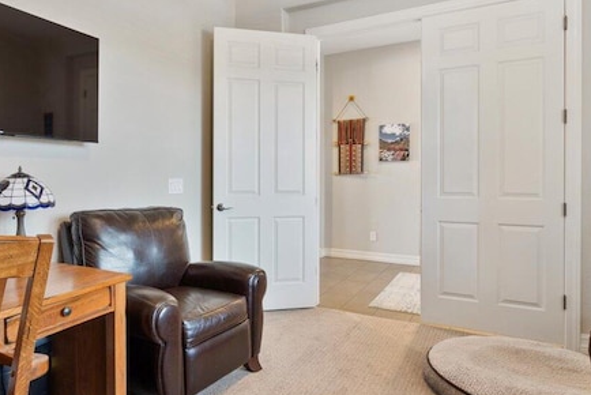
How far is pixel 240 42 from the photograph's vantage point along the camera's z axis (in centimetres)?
316

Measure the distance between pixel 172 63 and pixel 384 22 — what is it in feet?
5.56

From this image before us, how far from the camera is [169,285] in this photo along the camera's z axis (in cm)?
234

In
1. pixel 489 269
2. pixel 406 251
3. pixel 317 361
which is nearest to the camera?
pixel 317 361

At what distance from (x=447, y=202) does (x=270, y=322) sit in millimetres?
1598

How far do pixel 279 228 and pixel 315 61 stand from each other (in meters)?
1.43

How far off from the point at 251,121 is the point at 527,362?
236 cm

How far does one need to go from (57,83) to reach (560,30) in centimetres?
307

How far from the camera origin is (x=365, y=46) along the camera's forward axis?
16.7 ft

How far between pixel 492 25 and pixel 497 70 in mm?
318

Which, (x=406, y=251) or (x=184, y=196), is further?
(x=406, y=251)

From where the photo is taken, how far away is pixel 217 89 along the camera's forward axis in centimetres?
312

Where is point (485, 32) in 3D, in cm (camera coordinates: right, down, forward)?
(131, -116, 283)

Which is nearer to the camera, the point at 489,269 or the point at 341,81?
the point at 489,269

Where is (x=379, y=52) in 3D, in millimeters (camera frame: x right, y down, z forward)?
(1065, -1878, 5148)

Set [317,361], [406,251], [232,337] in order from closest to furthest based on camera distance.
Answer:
[232,337], [317,361], [406,251]

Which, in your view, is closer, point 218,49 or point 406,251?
point 218,49

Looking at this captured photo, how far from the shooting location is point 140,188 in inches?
107

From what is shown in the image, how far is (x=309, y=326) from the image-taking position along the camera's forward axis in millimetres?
3025

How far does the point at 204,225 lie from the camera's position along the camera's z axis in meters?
3.34

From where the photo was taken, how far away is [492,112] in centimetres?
285

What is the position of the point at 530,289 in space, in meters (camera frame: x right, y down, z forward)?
(1.55, 0.60, 2.81)

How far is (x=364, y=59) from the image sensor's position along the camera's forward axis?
5252 millimetres
